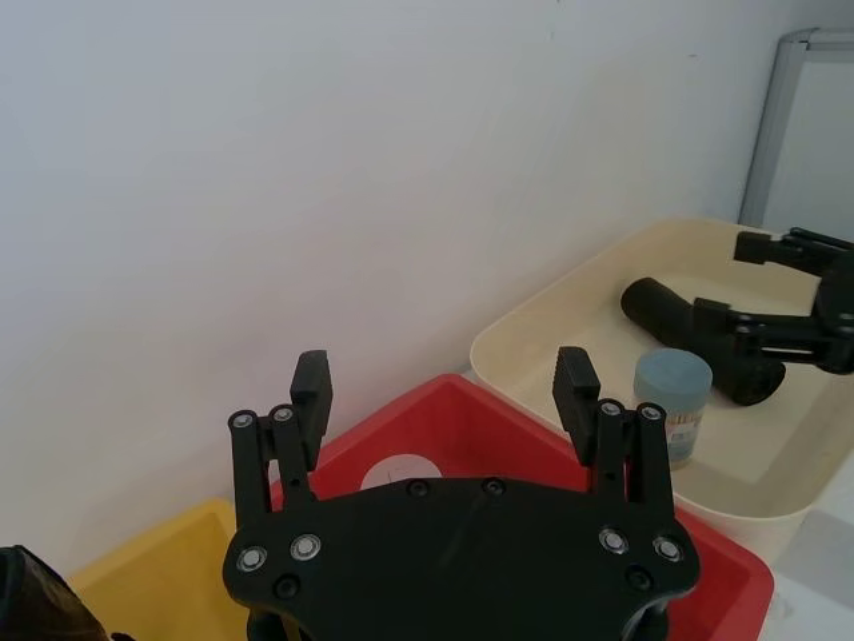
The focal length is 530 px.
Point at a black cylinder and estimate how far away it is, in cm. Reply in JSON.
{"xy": [745, 379], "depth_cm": 42.3}
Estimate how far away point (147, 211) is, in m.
0.29
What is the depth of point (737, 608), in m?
0.25
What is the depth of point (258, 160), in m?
0.32
